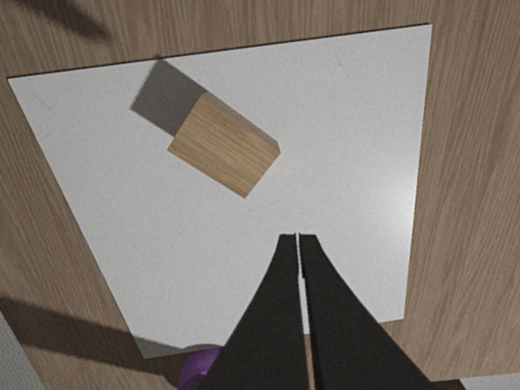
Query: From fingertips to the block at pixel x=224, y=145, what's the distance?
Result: 8.6 centimetres
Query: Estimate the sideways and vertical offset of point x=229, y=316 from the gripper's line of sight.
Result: left: 5.7 centimetres and down: 16.1 centimetres
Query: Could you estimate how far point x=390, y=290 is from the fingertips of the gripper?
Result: 21.1 centimetres
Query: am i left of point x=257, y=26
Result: no
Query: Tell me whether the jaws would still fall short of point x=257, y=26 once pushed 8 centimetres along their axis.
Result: yes
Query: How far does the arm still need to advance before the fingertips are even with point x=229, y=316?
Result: 10.5 centimetres
